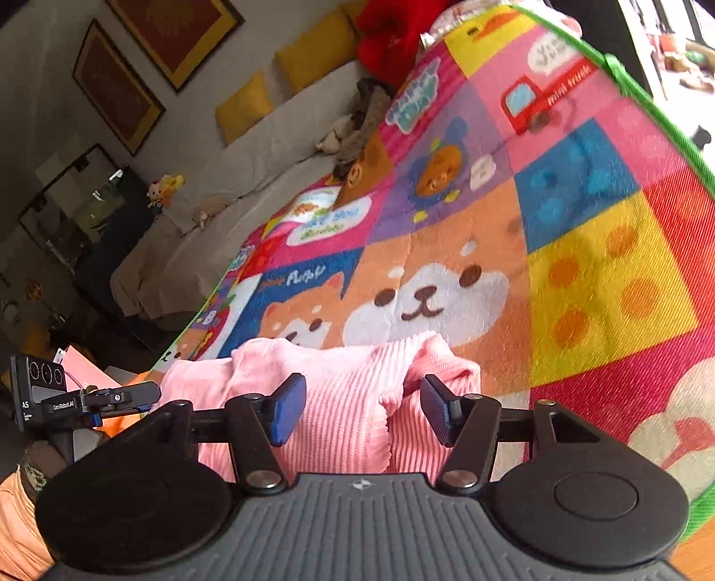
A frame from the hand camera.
Between the surface at (354, 135) and the surface at (363, 341), the object deeper in the scene is the surface at (354, 135).
The image puts the surface at (466, 266) at a depth of 27 cm.
The z-distance from the camera to the surface at (129, 141) is 186 cm.
Seen from the camera, of the surface at (260, 566) and the surface at (186, 432) the further one is the surface at (186, 432).
The camera sees the surface at (133, 216) at a depth of 205 cm.
